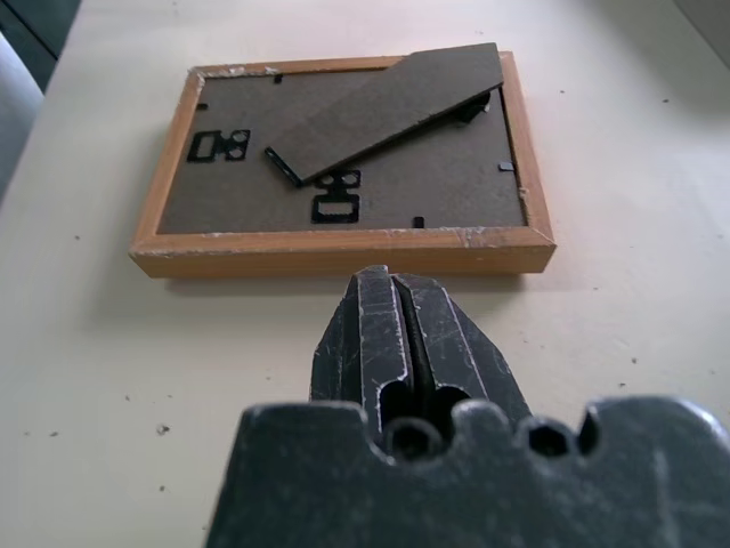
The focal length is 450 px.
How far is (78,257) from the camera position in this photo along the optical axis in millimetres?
216

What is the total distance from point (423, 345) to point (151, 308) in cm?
16.3

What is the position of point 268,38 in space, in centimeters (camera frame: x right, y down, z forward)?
(-6.2, -16.1, 30.5)

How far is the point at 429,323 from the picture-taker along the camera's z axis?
7.4 cm

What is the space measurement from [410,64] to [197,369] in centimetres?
17.8

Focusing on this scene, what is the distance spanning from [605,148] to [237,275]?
191 millimetres

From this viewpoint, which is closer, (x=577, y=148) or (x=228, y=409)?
(x=228, y=409)

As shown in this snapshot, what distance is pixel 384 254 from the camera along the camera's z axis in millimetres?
178

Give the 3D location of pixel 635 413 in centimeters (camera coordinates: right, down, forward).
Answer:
(3.4, 1.7, 5.4)

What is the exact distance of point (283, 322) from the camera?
0.188 meters

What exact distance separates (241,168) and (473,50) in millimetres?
134

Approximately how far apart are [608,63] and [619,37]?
1.18 inches

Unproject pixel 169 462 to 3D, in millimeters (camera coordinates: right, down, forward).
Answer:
(-69, 69, 163)

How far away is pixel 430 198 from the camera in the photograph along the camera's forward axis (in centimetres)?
19.1

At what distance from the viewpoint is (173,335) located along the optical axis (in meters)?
0.189

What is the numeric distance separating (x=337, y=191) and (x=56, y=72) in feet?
0.813

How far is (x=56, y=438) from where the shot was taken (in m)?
0.170

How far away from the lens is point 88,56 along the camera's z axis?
0.313m

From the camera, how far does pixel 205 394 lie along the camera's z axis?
0.175 metres

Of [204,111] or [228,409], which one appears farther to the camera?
[204,111]
